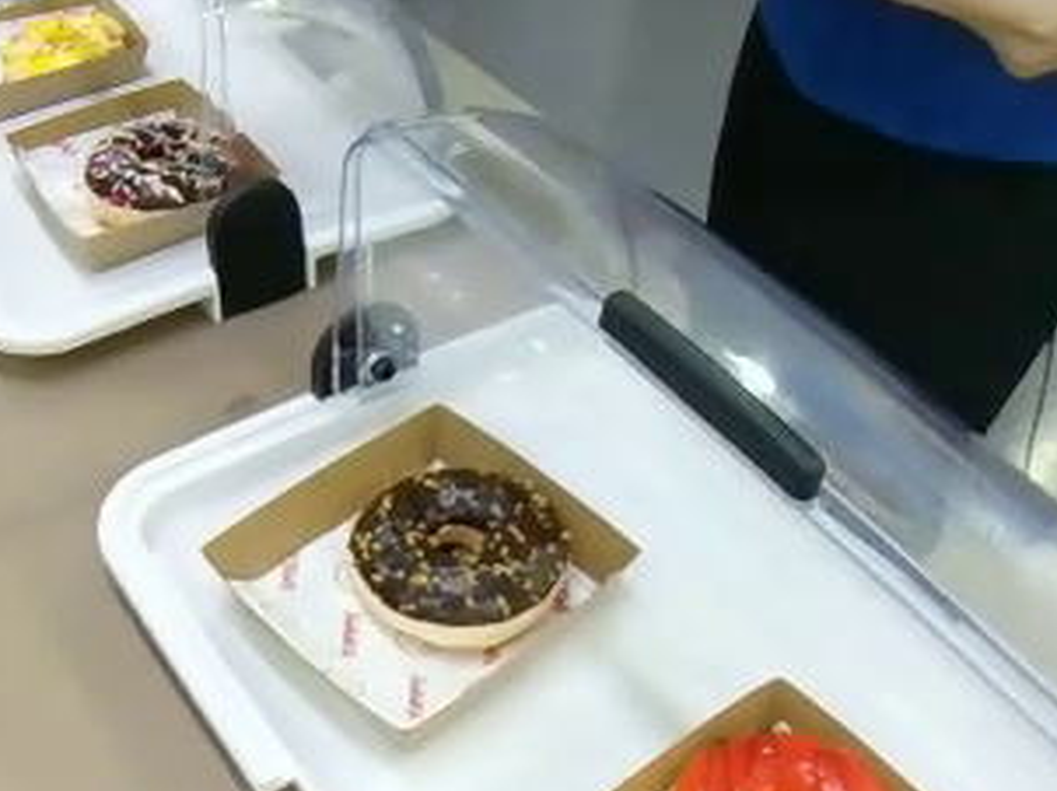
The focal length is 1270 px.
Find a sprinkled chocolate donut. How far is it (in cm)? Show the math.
Pixel: (460, 551)
Endpoints: (351, 558), (568, 558)
Span in the image = 568 - 351 = 217 px
True span ≈ 9.3 cm
Depth = focal length * true span / span in the image = 1270 * 9.3 / 217 = 54.4 cm
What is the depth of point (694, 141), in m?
2.652
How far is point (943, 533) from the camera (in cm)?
36.9
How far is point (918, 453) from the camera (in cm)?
38.6
